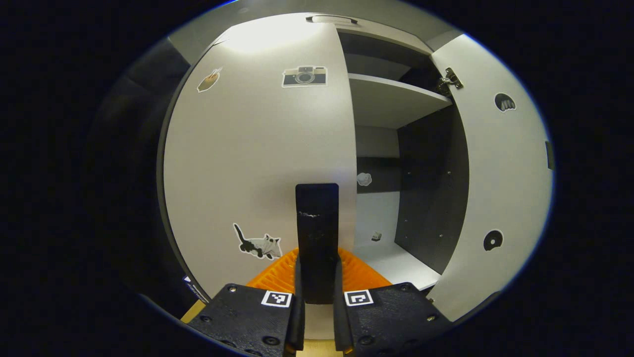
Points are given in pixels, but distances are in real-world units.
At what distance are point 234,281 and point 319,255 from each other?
0.458ft

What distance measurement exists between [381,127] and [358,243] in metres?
0.423

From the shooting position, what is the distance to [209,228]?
13.9 cm

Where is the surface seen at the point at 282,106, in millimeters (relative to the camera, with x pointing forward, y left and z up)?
(138, 34, 83)

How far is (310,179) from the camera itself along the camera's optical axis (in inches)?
5.52

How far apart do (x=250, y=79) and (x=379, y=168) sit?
421 millimetres

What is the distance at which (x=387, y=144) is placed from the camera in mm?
442

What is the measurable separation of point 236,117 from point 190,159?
7.5 centimetres

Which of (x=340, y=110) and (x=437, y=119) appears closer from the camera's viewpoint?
(x=340, y=110)

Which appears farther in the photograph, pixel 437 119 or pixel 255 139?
pixel 437 119

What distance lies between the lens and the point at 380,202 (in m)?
0.457

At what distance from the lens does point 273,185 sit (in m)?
0.140

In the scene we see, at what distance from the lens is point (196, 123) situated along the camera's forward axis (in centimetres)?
13.3

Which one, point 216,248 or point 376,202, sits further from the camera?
point 376,202

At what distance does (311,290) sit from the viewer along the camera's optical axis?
0.101 metres

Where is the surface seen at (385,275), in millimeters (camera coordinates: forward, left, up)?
(297, -169, -262)

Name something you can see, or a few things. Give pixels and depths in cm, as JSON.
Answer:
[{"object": "shelf", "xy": [392, 96], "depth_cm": 22.3}]

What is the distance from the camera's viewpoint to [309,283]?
0.102 meters
